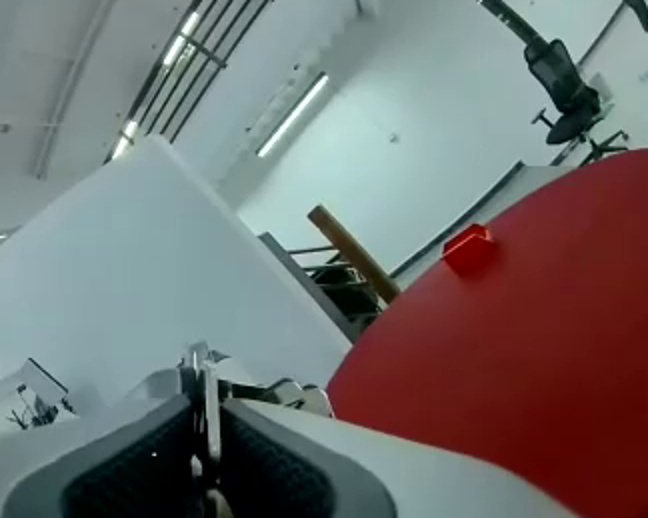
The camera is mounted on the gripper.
Question: Depth of pixel <71, 263> from the viewer? Give it in m.
Answer: 1.64 metres

Question: Can you tell how far the small red block at <467, 251> is from the camera? Give it in m.
Answer: 0.88 metres

Question: Distance from camera to pixel <441, 159>: does it exceed 8.9 metres? Answer yes or no.
Answer: no

Question: Are the camera and pixel <347, 333> separated by more than 2 metres? Answer yes or no.
Answer: no

Question: Of pixel <315, 233> and pixel <43, 409>, which lies nearer to the camera?
Answer: pixel <43, 409>

Question: Let me know the depth of pixel <401, 57>. Give it in m.
Answer: 3.36 metres

